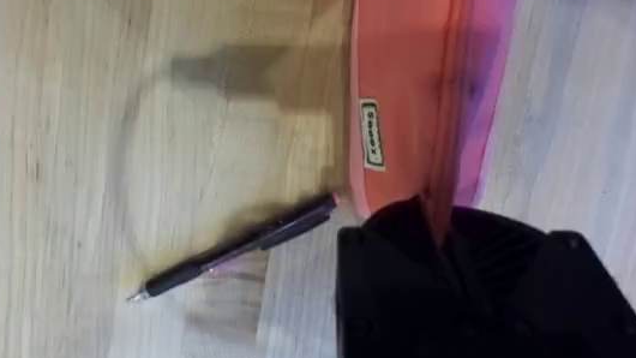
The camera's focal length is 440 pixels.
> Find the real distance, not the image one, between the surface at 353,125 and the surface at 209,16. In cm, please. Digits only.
10.6
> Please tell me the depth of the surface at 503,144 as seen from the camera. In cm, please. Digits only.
26.9
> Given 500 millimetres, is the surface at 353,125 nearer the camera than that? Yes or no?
Yes.
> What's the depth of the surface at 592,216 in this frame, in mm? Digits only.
275
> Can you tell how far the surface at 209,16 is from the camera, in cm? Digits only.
25.9
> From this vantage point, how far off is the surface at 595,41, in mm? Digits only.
262
